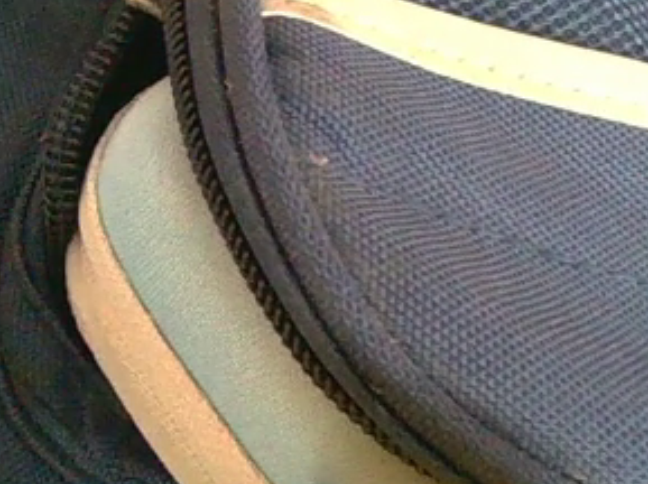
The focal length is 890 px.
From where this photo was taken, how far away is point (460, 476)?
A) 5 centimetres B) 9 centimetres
B) 9 centimetres
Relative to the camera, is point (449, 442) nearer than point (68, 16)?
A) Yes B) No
A) Yes
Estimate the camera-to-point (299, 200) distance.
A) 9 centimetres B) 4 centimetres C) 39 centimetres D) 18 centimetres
A) 9 centimetres
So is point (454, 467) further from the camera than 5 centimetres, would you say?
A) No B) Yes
B) Yes
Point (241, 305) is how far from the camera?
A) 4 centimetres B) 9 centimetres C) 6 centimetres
B) 9 centimetres
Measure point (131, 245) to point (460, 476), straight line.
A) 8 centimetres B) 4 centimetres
B) 4 centimetres
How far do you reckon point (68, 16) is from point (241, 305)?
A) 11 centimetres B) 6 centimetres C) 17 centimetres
B) 6 centimetres
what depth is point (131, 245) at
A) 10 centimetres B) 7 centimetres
A) 10 centimetres
